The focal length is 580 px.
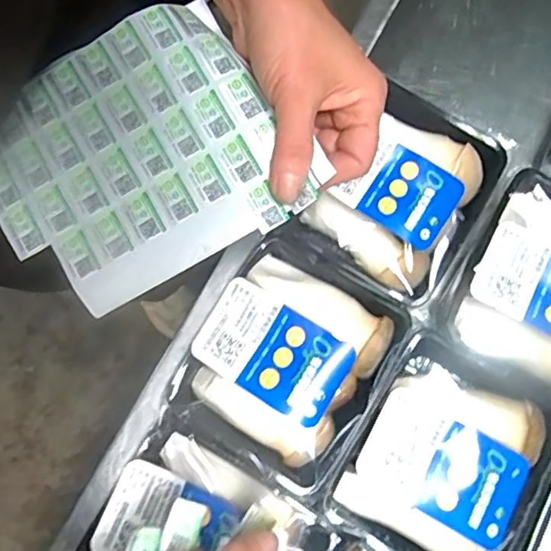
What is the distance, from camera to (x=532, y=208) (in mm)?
412

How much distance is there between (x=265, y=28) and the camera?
0.279 metres

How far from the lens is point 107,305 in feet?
1.056

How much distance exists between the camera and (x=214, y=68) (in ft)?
1.007

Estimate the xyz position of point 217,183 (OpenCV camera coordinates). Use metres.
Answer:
(-0.031, -0.050, 0.312)

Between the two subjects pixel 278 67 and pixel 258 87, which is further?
pixel 258 87

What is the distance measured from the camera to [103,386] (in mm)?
1219

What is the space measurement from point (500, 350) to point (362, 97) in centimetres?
20.4

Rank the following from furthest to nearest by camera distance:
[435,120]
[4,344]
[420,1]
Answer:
[4,344]
[420,1]
[435,120]

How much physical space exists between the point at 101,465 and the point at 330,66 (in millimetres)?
307

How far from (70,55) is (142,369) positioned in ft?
3.252

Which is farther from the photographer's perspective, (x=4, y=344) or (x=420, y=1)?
(x=4, y=344)

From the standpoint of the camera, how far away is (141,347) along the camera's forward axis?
126.1 cm

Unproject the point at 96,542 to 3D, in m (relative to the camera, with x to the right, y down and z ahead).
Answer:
(-0.111, 0.165, 0.389)

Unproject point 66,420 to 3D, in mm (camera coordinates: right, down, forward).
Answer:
(-412, 283, 1212)

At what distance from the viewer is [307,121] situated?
0.925 ft

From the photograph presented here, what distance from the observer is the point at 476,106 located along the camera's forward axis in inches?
18.48

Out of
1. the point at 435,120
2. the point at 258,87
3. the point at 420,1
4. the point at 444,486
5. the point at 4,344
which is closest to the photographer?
the point at 258,87

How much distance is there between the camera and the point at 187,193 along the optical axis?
1.029 ft

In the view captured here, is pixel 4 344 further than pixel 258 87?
Yes

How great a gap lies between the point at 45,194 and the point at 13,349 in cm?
103.2

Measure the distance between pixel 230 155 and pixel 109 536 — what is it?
254 millimetres

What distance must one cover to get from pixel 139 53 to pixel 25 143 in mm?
81
